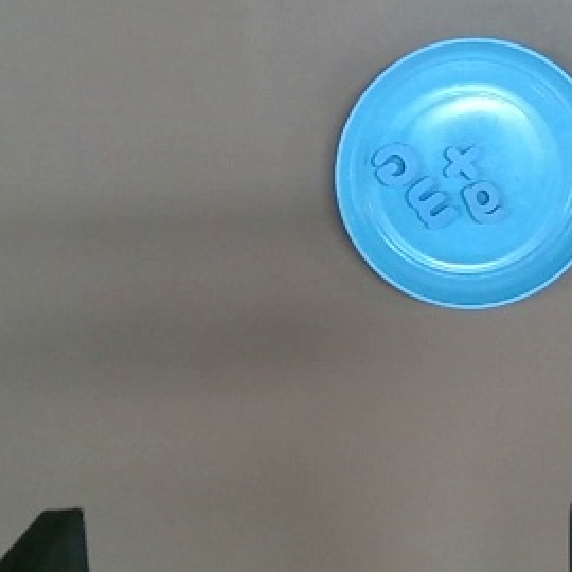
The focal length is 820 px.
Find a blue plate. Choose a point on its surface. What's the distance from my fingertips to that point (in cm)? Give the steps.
Where the fingertips would meet: at (327, 520), depth ≈ 16.4 cm
Blue plate: at (473, 149), depth ≈ 60.7 cm
Ahead = object depth - fingertip depth = 60.7 - 16.4 = 44.3 cm
Right of the fingertips ≈ 7.8 cm
Down from the fingertips ≈ -11.3 cm
Straight-line distance = sqrt(ahead^2 + right^2 + down^2) = sqrt(44.3^2 + 7.8^2 + (-11.3)^2) = 46.4 cm
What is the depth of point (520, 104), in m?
0.600
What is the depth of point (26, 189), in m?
0.626
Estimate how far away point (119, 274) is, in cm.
63.6
